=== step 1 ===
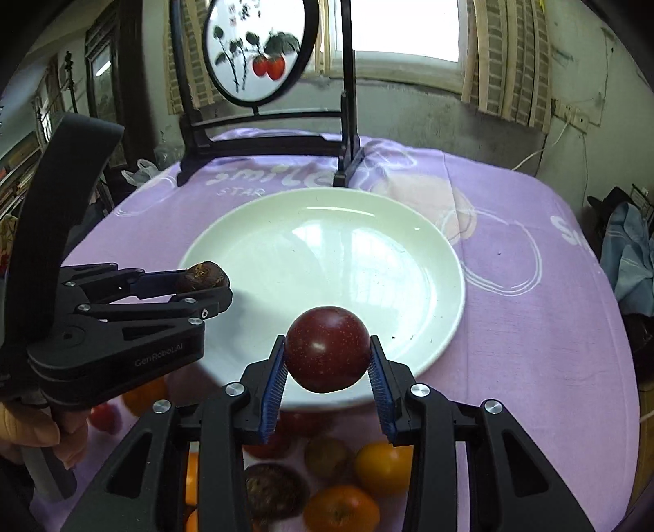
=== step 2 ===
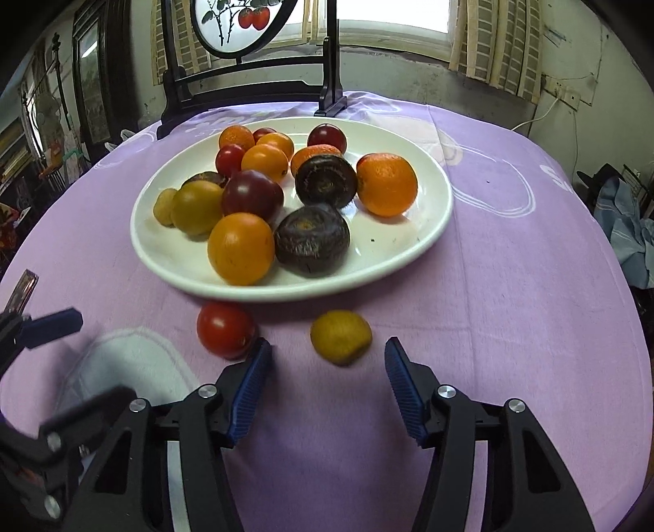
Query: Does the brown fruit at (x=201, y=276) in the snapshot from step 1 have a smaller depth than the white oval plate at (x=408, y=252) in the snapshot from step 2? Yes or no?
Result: no
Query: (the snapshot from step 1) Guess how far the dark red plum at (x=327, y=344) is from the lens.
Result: ~0.097 m
